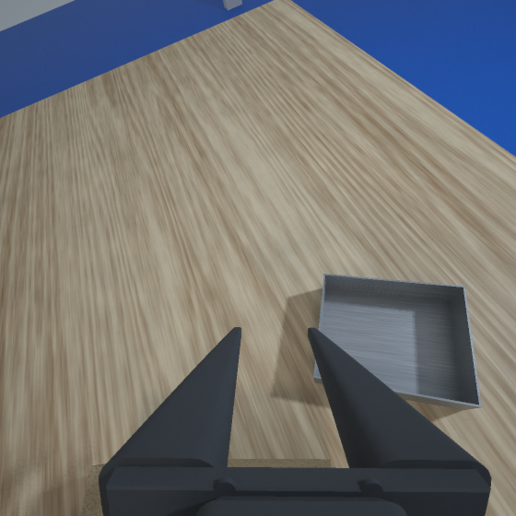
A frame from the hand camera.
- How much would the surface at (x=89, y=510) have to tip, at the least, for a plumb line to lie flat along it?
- 90 deg.
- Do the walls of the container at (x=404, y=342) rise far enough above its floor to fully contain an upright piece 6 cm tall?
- No.
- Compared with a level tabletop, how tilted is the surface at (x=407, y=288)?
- 90 deg.
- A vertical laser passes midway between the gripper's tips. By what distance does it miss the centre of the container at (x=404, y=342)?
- 10 cm.
